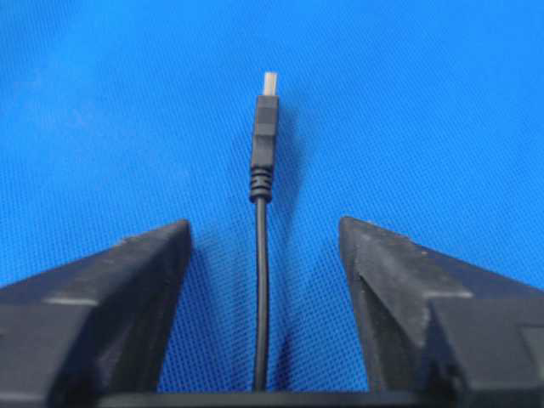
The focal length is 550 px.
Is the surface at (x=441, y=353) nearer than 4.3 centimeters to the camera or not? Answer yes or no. no
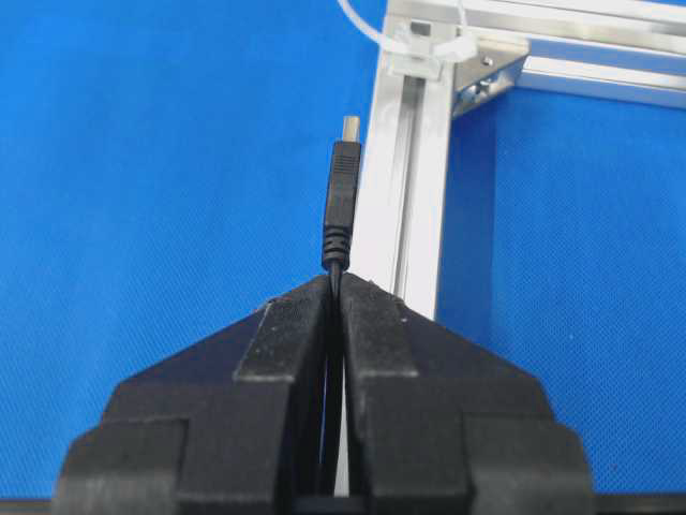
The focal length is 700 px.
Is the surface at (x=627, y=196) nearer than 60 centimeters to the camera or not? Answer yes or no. yes
